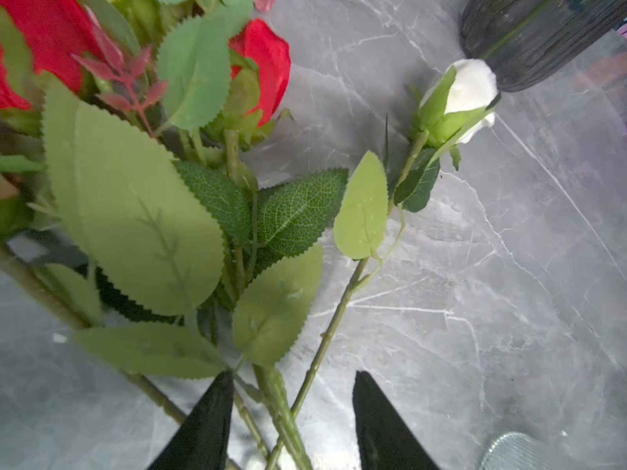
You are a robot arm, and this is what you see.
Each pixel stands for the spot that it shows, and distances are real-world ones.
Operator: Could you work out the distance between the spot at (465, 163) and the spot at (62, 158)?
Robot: 0.269 metres
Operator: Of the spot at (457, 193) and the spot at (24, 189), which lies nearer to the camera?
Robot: the spot at (24, 189)
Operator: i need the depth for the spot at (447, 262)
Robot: 0.211 metres
